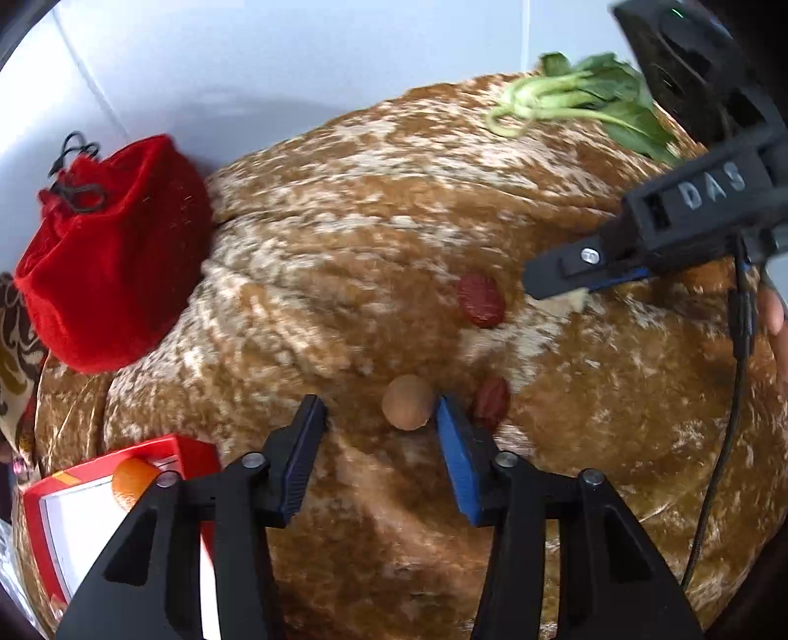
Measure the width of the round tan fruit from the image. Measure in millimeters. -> 20
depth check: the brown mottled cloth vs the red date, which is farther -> brown mottled cloth
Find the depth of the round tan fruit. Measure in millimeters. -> 109
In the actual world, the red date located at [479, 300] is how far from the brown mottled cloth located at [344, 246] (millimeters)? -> 73
